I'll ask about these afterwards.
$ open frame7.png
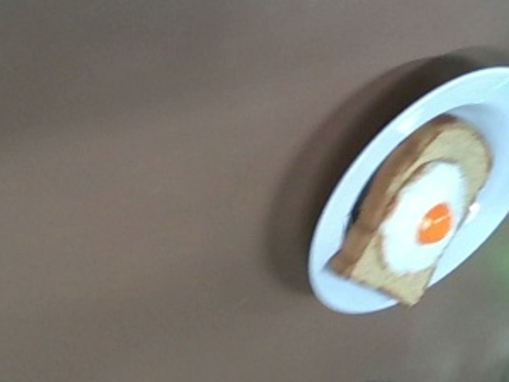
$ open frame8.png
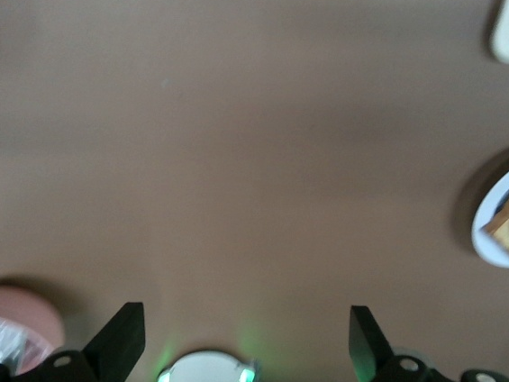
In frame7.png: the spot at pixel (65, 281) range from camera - 39 centimetres.
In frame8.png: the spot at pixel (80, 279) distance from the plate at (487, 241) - 64 centimetres.
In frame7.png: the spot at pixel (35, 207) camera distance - 35 centimetres.
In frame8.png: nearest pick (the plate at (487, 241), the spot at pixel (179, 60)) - The spot at pixel (179, 60).
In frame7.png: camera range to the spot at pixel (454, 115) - 48 centimetres.
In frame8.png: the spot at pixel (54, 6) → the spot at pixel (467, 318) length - 83 centimetres.
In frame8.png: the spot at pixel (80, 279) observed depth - 56 centimetres.
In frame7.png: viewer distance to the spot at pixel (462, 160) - 49 centimetres.
